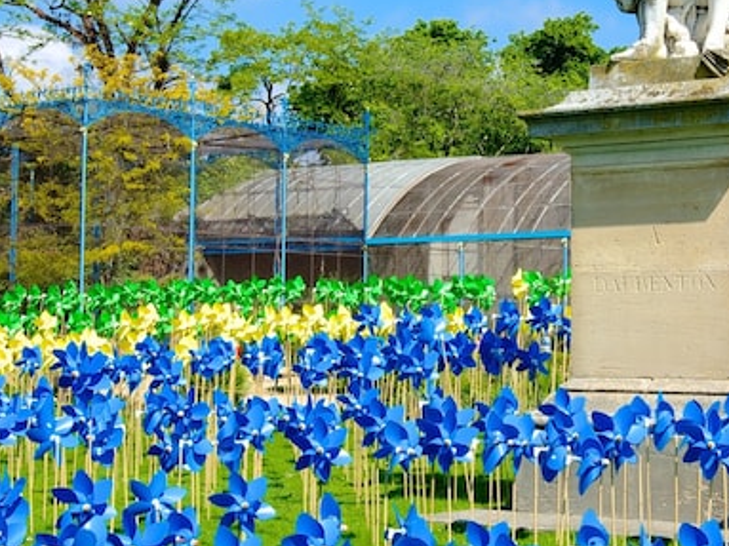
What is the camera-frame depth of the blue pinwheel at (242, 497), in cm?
555.1
